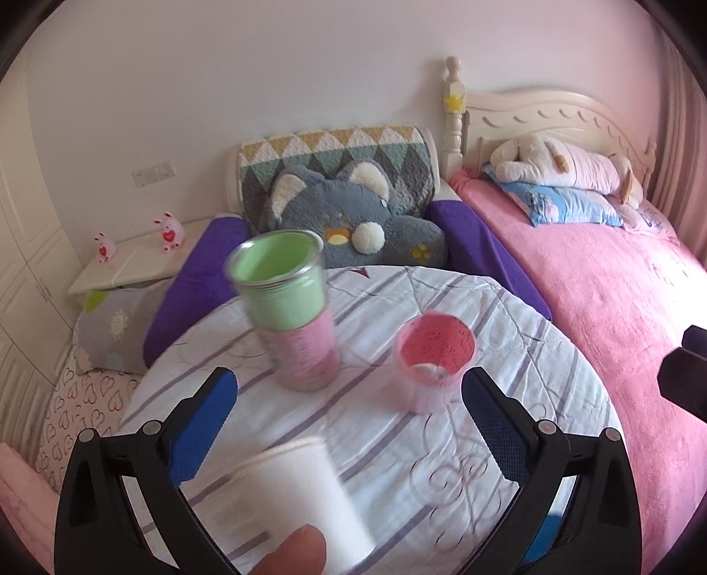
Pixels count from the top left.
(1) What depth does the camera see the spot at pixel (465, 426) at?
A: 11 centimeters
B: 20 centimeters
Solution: B: 20 centimeters
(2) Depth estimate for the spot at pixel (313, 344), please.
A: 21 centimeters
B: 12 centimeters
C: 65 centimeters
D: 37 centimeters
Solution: A: 21 centimeters
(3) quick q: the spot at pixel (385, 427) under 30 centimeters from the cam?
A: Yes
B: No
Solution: A: Yes
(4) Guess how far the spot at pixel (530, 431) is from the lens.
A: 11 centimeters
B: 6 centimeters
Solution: B: 6 centimeters
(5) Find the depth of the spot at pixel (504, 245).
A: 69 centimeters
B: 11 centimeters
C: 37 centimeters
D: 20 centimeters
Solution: A: 69 centimeters
